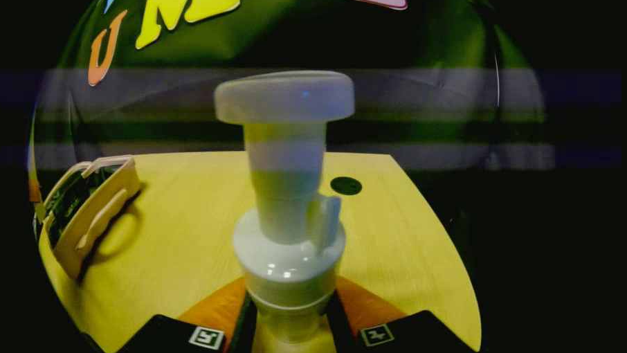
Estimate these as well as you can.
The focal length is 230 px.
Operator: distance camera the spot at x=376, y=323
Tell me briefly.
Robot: 78 millimeters, roughly.
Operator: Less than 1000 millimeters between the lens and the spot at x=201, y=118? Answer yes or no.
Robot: yes
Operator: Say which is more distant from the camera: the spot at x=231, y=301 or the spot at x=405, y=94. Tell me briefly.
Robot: The farther one is the spot at x=405, y=94.
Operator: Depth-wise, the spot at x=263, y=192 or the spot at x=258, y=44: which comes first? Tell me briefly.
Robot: Closer: the spot at x=263, y=192
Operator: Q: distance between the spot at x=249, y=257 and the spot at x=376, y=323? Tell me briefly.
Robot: Somewhere around 67 millimeters.
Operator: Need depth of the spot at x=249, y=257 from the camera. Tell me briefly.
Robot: Roughly 80 millimeters from the viewpoint.
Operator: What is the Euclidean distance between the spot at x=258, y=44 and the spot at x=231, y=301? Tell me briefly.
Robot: approx 549 millimeters
